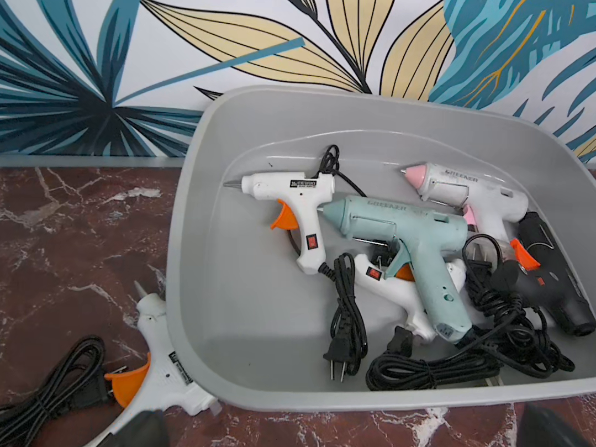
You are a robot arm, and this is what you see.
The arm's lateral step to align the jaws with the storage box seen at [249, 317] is 9 cm left.
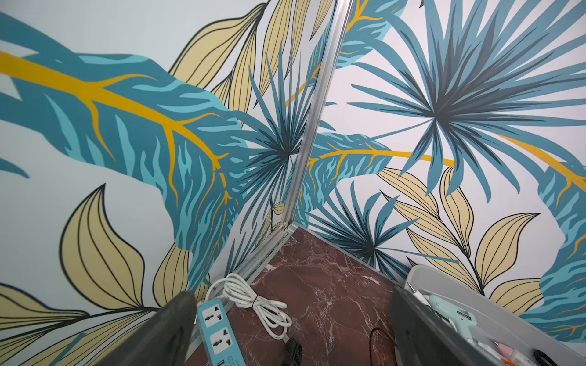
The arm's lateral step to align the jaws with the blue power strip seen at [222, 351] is 13 cm left.
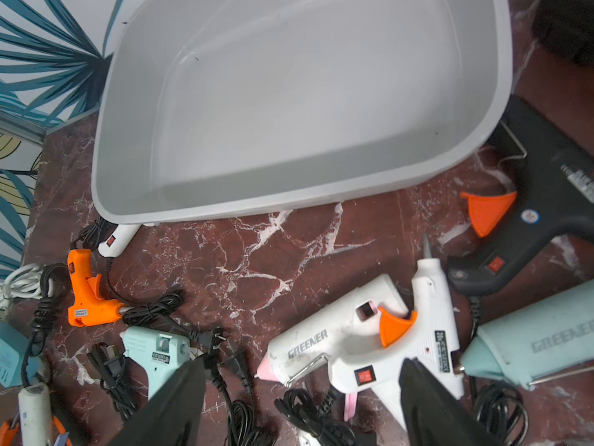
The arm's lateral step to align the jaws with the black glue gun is 20 cm right.
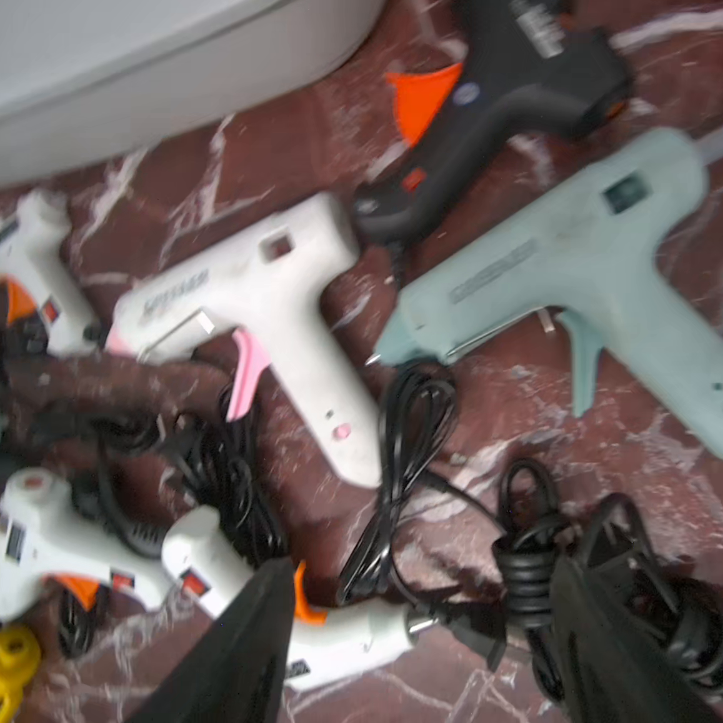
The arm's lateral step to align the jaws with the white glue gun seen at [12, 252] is 28 cm left.
